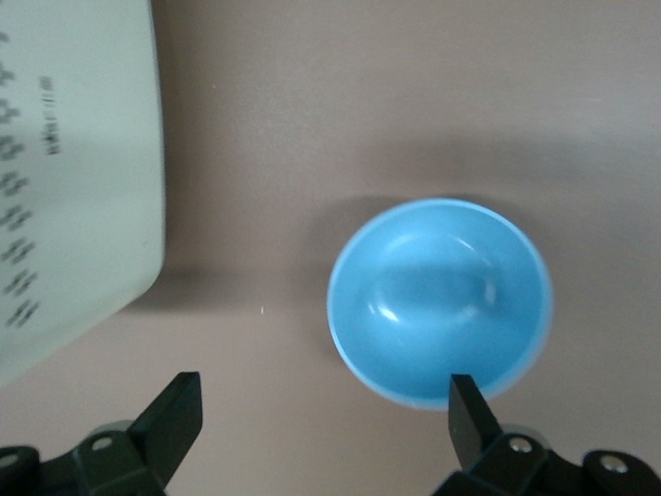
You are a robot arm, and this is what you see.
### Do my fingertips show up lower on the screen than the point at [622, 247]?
Yes.

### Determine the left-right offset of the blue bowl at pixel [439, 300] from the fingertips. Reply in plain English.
Maybe 7.2 cm right.

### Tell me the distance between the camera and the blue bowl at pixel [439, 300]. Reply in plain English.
29.7 cm from the camera.

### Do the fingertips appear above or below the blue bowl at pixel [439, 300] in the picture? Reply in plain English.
In the picture, the fingertips are below the blue bowl at pixel [439, 300].

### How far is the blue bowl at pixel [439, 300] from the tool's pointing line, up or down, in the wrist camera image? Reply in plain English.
Nudge it 0.8 cm up.

